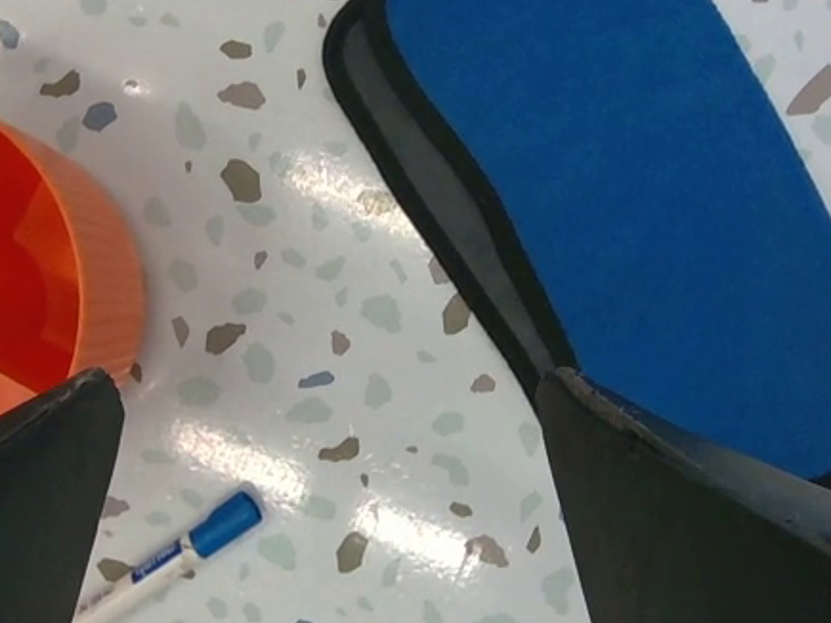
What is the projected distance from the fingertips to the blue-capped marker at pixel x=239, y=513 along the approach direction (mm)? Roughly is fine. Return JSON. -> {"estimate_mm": 55}
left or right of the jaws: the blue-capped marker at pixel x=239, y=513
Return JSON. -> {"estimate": "left"}
